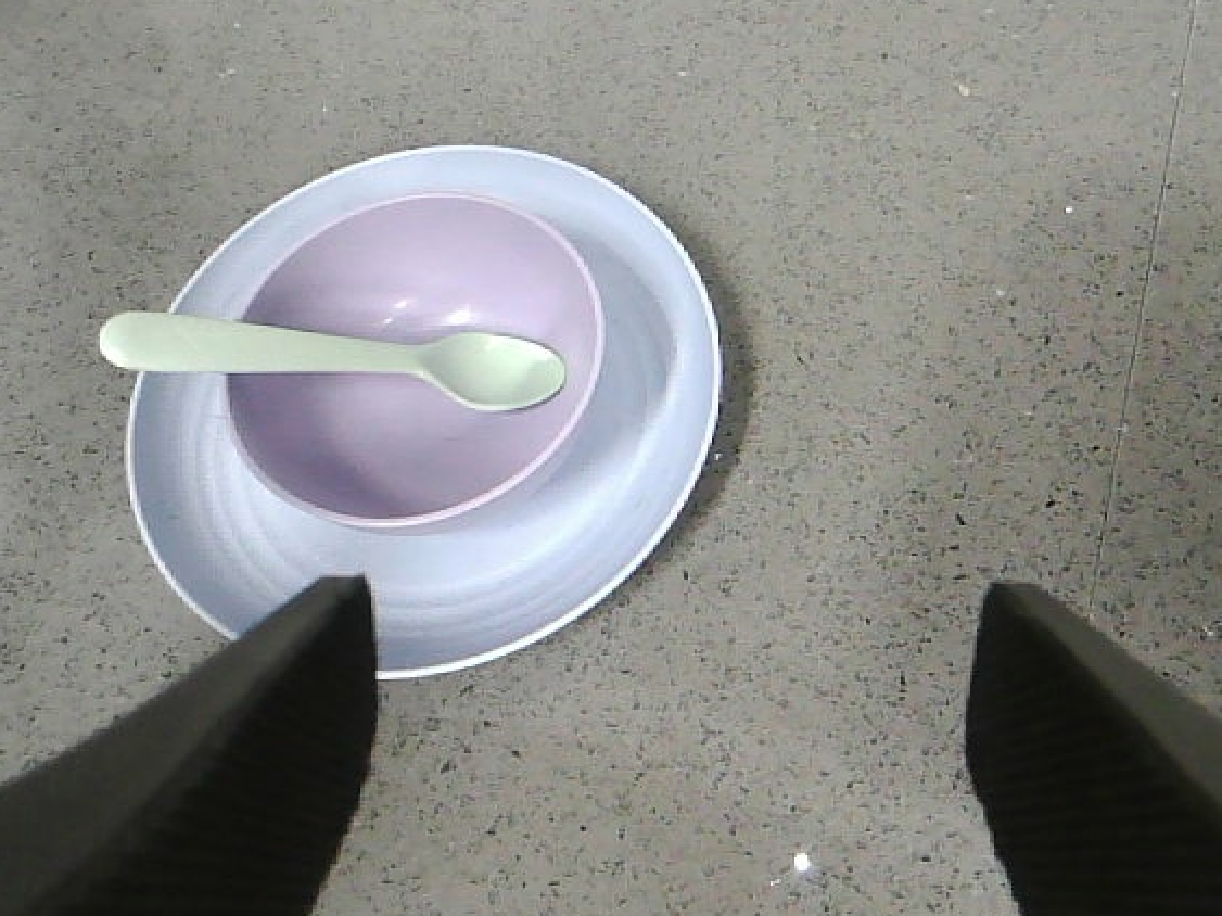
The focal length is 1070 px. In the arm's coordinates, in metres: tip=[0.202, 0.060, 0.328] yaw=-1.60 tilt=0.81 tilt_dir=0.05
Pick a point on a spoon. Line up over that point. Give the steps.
Spoon: at (489, 370)
Where the gripper would land: (725, 812)
Error right in the picture ≈ -0.089 m
Error up in the picture ≈ 0.154 m
Picture right, in the arm's axes = (cos(yaw), sin(yaw)) = (cos(-1.60), sin(-1.60)) = (-0.029, -1.000)
Picture up, in the arm's axes = (-sin(yaw), cos(yaw)) = (1.000, -0.029)
Move = error right × picture right + error up × picture up = -0.089 × (-0.029, -1.000) + 0.154 × (1.000, -0.029) = (0.157, 0.085) m
New position = tip + move = (0.202, 0.060) + (0.157, 0.085) = (0.359, 0.145) m
Distance to move = √(0.157² + 0.085²) = 0.179 m
Lined up before the move (within 0.02 m)? 0.179 ≥ 0.02, so no
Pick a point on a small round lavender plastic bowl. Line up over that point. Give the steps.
Small round lavender plastic bowl: at (367, 450)
Where the gripper would land: (725, 812)
Error right in the picture ≈ -0.133 m
Error up in the picture ≈ 0.125 m
Picture right, in the arm's axes = (cos(yaw), sin(yaw)) = (cos(-1.60), sin(-1.60)) = (-0.029, -1.000)
Picture up, in the arm's axes = (-sin(yaw), cos(yaw)) = (1.000, -0.029)
Move = error right × picture right + error up × picture up = -0.133 × (-0.029, -1.000) + 0.125 × (1.000, -0.029) = (0.129, 0.129) m
New position = tip + move = (0.202, 0.060) + (0.129, 0.129) = (0.331, 0.189) m
Distance to move = √(0.129² + 0.129²) = 0.182 m
Lined up before the move (within 0.02 m)? 0.182 ≥ 0.02, so no
